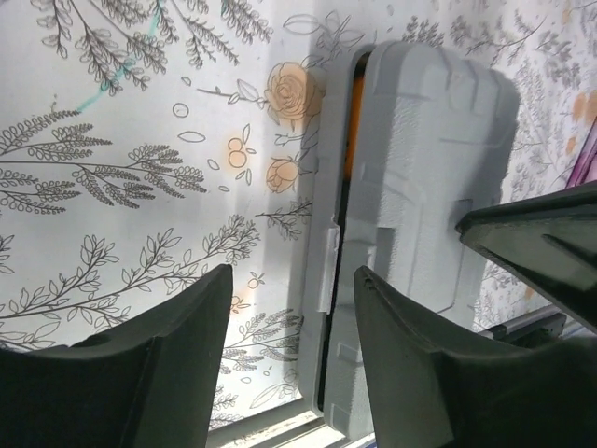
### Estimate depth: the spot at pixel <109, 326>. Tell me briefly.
Around 15.0 centimetres.

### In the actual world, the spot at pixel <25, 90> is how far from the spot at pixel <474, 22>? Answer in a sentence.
They're about 25.7 centimetres apart.

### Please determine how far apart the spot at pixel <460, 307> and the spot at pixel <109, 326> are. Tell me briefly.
About 18.7 centimetres, straight-line.

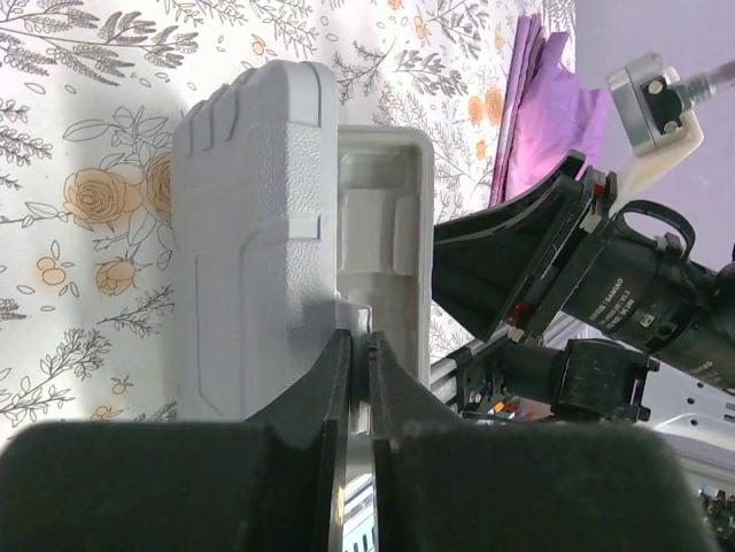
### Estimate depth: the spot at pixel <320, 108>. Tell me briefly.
Around 13.8 centimetres.

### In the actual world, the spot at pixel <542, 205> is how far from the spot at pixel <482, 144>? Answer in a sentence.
They're about 26.4 centimetres apart.

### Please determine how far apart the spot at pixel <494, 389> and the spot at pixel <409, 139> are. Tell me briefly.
About 40.1 centimetres, straight-line.

